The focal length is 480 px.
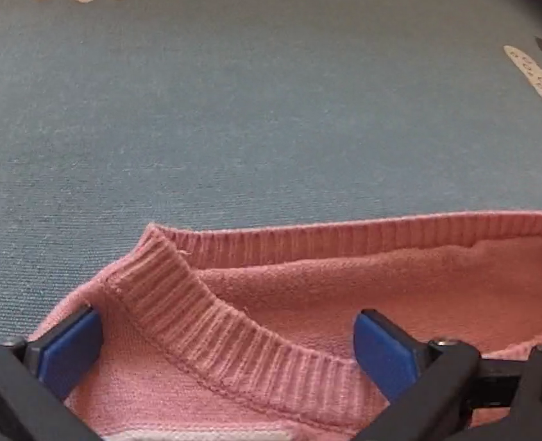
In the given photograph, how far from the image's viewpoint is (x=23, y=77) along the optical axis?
0.211 m

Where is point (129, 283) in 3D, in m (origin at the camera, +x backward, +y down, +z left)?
(-0.130, 0.018, 0.039)

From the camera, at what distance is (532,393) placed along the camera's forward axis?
0.077 m

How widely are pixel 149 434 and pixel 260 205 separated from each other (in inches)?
4.12

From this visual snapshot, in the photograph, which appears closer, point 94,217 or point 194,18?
point 94,217

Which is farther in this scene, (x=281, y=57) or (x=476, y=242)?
(x=281, y=57)

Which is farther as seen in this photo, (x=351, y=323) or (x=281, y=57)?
(x=281, y=57)

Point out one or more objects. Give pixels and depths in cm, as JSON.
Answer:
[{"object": "ribbed pink collar", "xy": [233, 335], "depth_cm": 13.4}]

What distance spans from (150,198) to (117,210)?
0.56 inches

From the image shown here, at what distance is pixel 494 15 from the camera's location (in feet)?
1.336

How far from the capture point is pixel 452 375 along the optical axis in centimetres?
8.6

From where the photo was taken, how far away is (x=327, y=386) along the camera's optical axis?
132mm

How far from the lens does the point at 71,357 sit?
0.344 feet

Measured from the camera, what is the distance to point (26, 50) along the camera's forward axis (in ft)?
0.741

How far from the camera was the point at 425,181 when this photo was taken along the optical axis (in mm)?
223

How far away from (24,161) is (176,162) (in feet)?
0.214

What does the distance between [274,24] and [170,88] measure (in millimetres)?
104

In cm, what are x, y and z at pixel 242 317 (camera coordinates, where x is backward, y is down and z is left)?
(-13.6, 2.8, 0.8)
